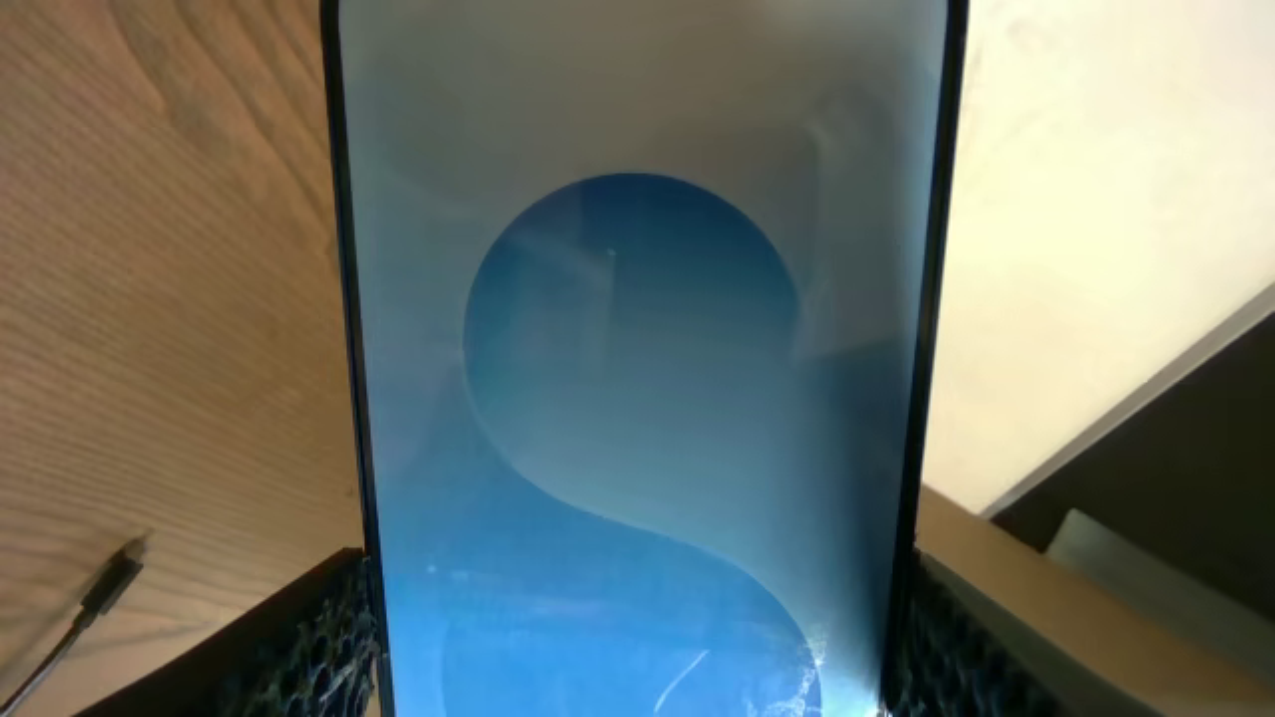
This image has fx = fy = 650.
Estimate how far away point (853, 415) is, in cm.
8.5
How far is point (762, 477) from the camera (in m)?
0.086
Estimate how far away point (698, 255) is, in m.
0.081
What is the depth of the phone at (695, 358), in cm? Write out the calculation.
Physical size ≈ 7.6 cm
Endpoints: (349, 358), (931, 358)
Size in the image = 931 − 349 = 582 px
Distance from the camera = focal length × physical size ÷ size in the image = 650 × 7.6 ÷ 582 = 8.5 cm
